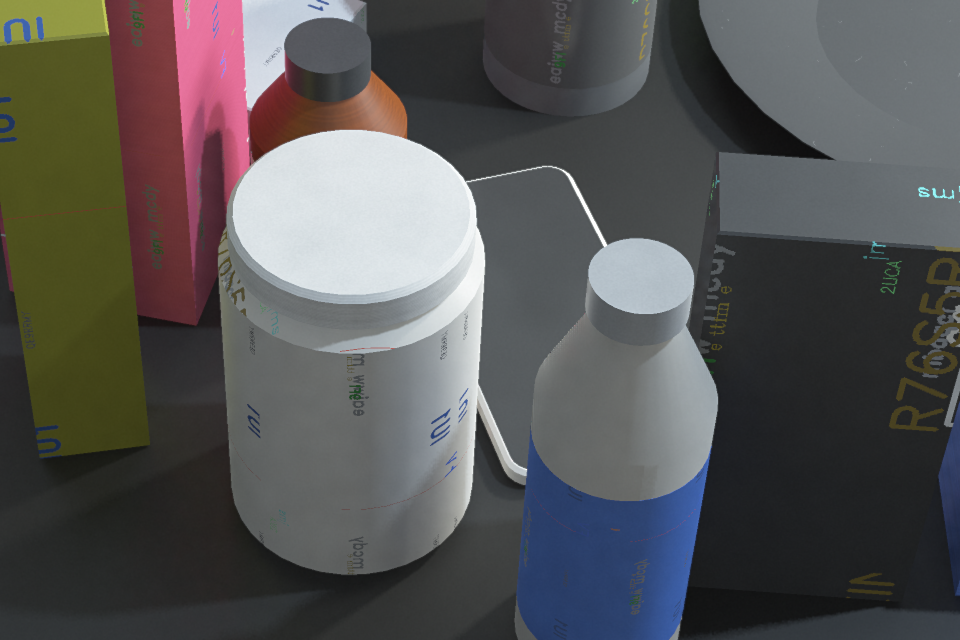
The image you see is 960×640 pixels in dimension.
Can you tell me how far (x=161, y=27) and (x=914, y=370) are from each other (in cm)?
26.7

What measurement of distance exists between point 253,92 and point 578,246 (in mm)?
142

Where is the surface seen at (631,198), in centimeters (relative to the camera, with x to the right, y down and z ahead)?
(6.0, -4.8, 91.8)

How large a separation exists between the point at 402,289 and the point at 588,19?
257 mm

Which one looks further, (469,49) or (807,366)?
(469,49)

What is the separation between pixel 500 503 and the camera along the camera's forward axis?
80.9cm

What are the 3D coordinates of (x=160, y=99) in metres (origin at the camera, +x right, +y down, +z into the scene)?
(-0.108, -0.074, 0.781)

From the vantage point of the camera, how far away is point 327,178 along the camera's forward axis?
2.365 ft

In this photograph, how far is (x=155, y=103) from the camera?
78.3 centimetres

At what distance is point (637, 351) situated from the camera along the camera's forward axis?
658 mm

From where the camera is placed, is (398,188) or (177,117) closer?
(398,188)

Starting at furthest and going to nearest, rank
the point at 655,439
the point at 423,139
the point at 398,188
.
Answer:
the point at 423,139 → the point at 398,188 → the point at 655,439

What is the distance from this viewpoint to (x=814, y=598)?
30.94 inches

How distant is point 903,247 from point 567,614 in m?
0.162

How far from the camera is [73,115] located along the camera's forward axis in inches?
27.68

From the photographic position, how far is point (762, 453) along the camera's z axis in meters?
0.734

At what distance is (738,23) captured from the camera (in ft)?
3.188

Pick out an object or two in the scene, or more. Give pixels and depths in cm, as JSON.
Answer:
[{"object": "box", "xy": [825, 370], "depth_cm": 70.4}, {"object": "bottle", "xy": [617, 457], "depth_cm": 67.1}]
